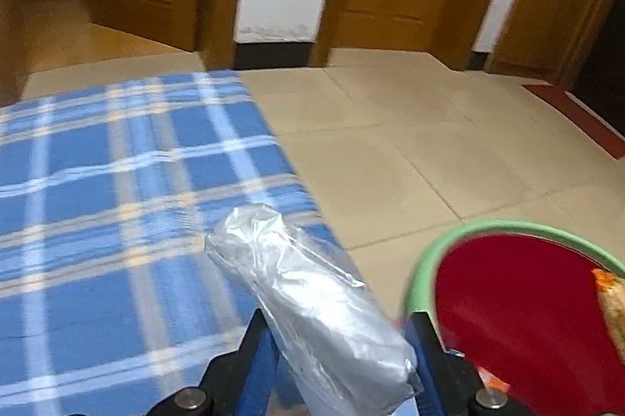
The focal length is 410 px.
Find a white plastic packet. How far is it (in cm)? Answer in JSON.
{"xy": [349, 360], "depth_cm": 9.8}
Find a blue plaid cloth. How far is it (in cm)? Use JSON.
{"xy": [28, 276], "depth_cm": 17.8}
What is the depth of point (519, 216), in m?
1.286
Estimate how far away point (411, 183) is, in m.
1.268
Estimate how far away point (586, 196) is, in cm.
150.9
